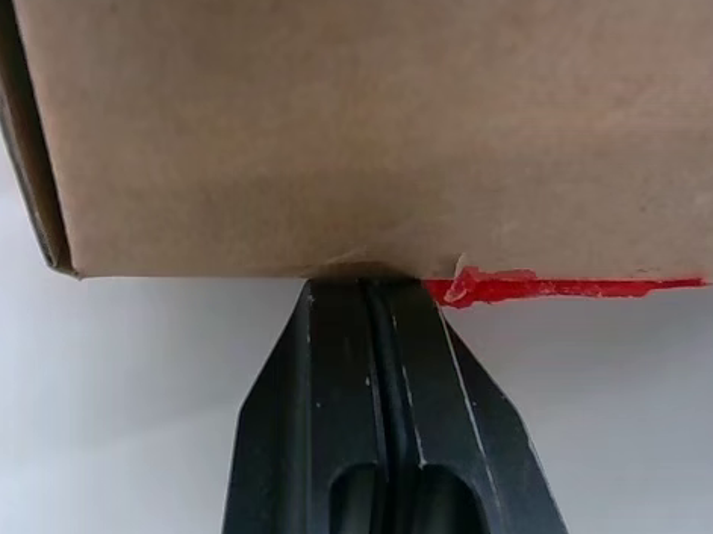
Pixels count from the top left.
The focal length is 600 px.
Question: Please tell me whether pixel (323, 321) or pixel (112, 460) is farther from the camera. Answer in a sentence.
Answer: When pixel (323, 321) and pixel (112, 460) are compared by camera distance, the farther is pixel (112, 460).

Question: Estimate the distance between the camera and pixel (510, 117). Answer in a sentence.
Answer: From where the picture was taken, pixel (510, 117) is about 2.3 in away.

Question: Determine whether pixel (332, 200) is positioned at a distance of less than 4 in from the camera. (yes/no)
Answer: Yes.

Question: Estimate the distance that separates pixel (463, 410) and pixel (510, 117). Answer in a sentence.
Answer: As the crow flies, pixel (463, 410) to pixel (510, 117) is 1.2 in.

